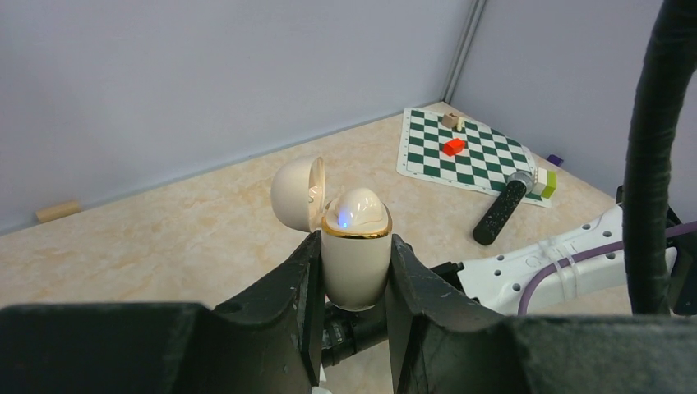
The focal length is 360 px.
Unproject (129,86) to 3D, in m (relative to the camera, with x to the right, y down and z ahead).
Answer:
(-0.333, -0.164, 0.521)

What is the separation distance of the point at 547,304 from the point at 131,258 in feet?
1.72

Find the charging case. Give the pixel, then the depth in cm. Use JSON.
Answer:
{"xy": [353, 275], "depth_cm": 10.7}

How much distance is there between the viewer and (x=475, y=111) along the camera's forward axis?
106.4 cm

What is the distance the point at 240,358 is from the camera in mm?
49

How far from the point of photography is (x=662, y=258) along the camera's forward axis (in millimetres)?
79

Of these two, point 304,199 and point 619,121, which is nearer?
point 304,199

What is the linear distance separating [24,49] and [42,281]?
0.29 metres

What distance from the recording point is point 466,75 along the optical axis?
1.05 metres

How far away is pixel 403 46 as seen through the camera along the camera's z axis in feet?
2.85

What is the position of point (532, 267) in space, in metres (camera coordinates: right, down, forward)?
(0.168, 0.066, 0.334)

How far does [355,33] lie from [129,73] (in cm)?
43.6

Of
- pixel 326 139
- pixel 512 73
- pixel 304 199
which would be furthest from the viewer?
pixel 512 73

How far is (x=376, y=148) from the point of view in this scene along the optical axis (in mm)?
812

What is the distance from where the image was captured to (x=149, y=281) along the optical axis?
472 millimetres

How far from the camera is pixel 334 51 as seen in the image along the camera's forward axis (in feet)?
2.41

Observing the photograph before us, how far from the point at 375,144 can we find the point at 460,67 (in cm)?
43.7

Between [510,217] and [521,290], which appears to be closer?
[521,290]
